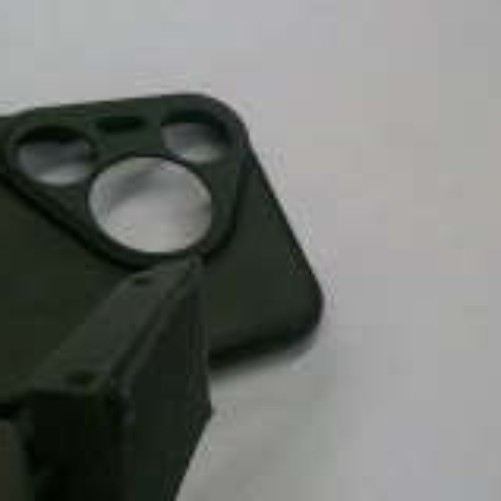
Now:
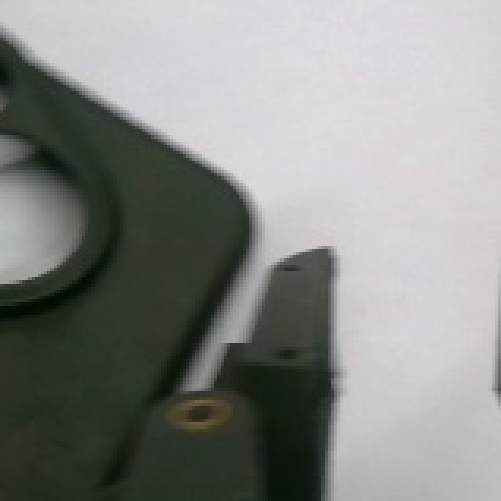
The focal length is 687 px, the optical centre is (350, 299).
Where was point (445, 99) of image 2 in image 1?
out of view
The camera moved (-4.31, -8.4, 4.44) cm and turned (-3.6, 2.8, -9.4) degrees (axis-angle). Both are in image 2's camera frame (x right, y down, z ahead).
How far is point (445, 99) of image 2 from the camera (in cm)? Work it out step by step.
Same point in image 1: out of view, so can't triangulate
Depth by eye ~ 19.5 cm
